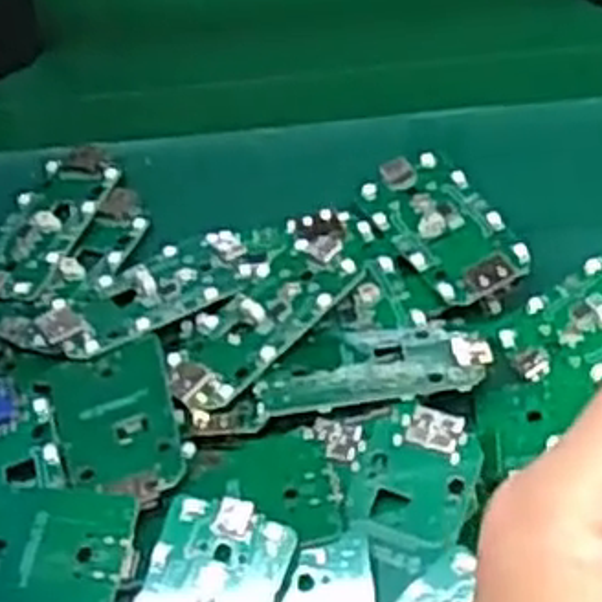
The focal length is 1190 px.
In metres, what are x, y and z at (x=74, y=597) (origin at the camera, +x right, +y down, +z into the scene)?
(-0.054, 0.071, 0.286)

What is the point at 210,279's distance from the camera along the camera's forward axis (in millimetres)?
358

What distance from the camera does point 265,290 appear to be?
0.35 m

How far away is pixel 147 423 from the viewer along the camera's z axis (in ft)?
1.04

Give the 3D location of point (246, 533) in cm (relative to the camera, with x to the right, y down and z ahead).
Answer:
(-1.3, 5.6, 28.5)

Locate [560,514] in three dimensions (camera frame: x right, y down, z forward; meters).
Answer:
(0.038, 0.031, 0.172)

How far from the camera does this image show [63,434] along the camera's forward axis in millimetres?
321

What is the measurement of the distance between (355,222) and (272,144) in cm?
4.9

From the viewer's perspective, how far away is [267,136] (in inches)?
15.71

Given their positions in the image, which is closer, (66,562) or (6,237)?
(66,562)

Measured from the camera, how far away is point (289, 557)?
0.928 feet

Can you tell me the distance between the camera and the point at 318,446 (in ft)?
1.00

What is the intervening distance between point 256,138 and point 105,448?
130 mm

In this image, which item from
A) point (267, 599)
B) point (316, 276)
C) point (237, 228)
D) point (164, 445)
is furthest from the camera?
point (237, 228)

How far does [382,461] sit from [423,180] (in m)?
0.11

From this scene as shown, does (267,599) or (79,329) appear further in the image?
(79,329)

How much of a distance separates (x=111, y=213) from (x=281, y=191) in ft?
0.18

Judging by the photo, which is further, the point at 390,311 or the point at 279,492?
the point at 390,311

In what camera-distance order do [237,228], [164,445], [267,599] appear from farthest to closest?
1. [237,228]
2. [164,445]
3. [267,599]

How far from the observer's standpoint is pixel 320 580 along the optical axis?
0.28 m

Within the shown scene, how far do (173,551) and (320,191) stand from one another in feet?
0.45

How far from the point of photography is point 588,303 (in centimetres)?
34.6

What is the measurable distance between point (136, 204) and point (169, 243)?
0.073 feet
